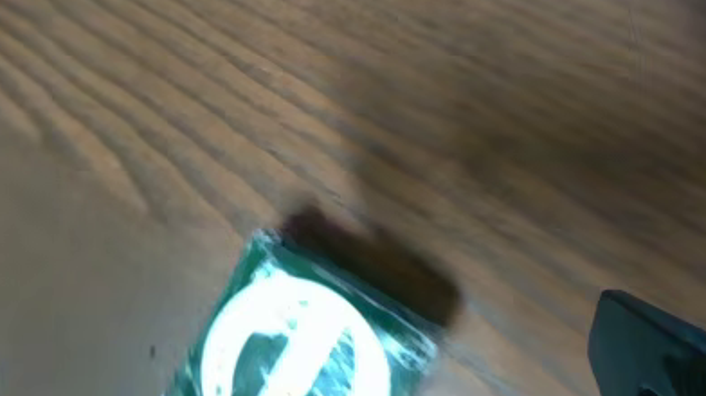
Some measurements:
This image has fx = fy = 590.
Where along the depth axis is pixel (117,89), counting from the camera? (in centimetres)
around 21.9 centimetres
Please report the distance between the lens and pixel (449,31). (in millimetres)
around 198 millimetres
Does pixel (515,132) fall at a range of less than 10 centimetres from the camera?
no
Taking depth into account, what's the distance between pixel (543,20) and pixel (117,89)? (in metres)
around 0.157 metres
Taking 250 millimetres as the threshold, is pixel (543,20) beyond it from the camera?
no
